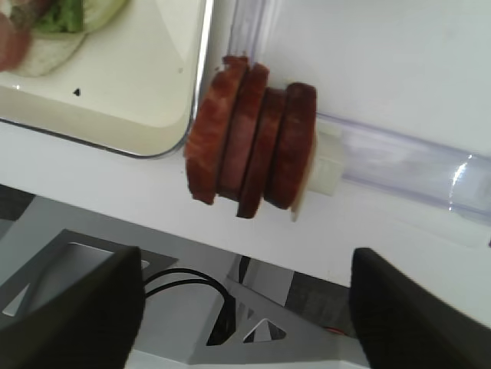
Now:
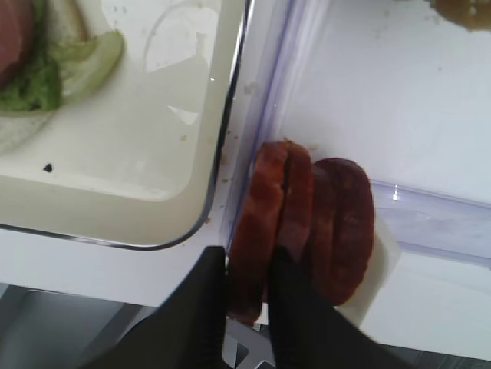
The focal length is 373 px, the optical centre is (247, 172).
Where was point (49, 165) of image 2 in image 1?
[78, 90]
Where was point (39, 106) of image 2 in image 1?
[67, 28]
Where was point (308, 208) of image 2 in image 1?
[255, 105]
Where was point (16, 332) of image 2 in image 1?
[56, 274]
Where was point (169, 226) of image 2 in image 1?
[164, 143]
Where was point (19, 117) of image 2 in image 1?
[54, 40]
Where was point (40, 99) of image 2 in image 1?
[67, 22]
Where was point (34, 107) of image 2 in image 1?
[63, 29]
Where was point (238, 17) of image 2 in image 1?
out of view
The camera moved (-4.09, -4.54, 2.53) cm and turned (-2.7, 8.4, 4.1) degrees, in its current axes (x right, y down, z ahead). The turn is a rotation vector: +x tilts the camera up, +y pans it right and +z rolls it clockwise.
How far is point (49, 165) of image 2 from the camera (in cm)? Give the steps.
In image 1: (78, 90)
Lens distortion: small
Corrected for the turn = (78, 90) rotated by (2.7, -8.4, -4.1) degrees = (-2, 79)
Disparity in y = 79 - 165 = -86 px
Pixels from centre = 79 - 172 = -93 px
Depth = (focal length * move down - pixels from centre * move ahead) / disparity = (373 * (-4.54) - (-93) * 2.53) / (-86) = (-1693.42 - (-235.29)) / (-86) = -1458.13 / (-86) = 17.0 cm
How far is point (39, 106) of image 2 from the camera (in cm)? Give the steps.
In image 1: (67, 28)
Lens distortion: small
Corrected for the turn = (67, 28) rotated by (2.7, -8.4, -4.1) degrees = (-23, 10)
Disparity in y = 10 - 106 = -96 px
Pixels from centre = 10 - 172 = -162 px
Depth = (focal length * move down - pixels from centre * move ahead) / disparity = (373 * (-4.54) - (-162) * 2.53) / (-96) = (-1693.42 - (-409.86)) / (-96) = -1283.56 / (-96) = 13.4 cm
